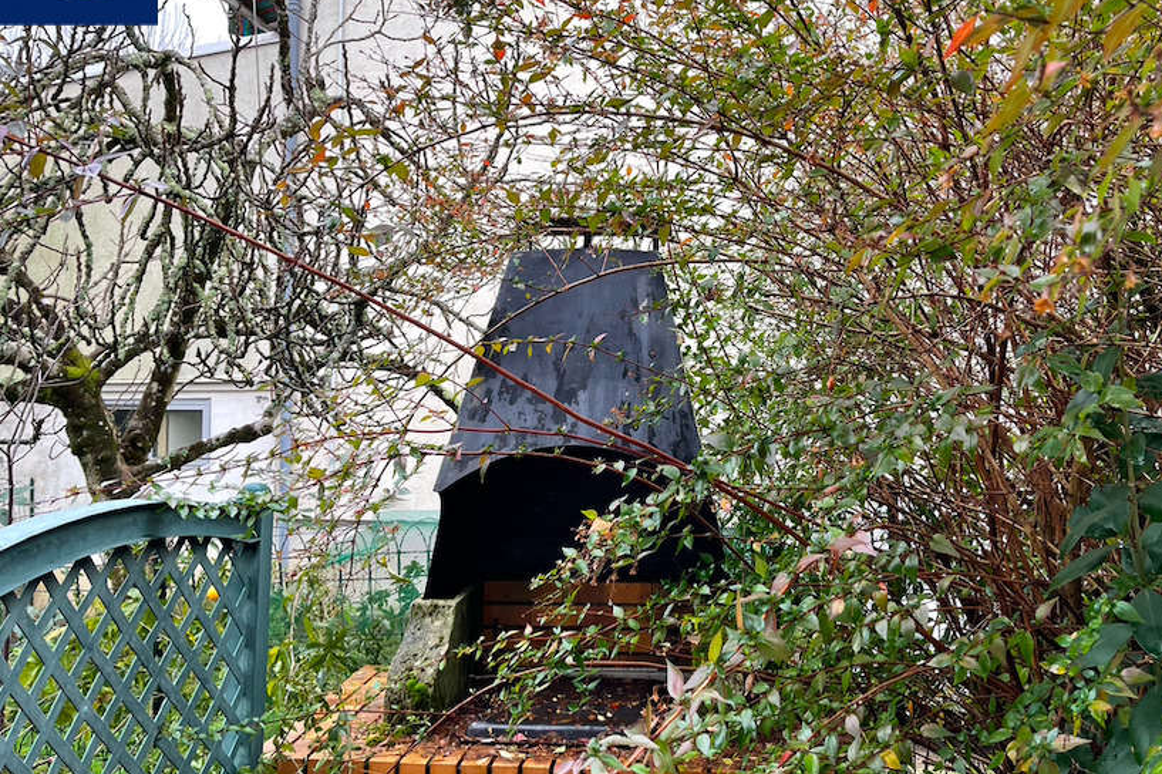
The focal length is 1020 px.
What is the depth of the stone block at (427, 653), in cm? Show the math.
Endpoints: (433, 598), (422, 712)
Physical size: about 36.4 cm
Size in pixels = sqrt((433 - 422)^2 + (712 - 598)^2) = 115 px
Distance = focal length * physical size / size in pixels = 1020 * 36.4 / 115 = 322.9 cm
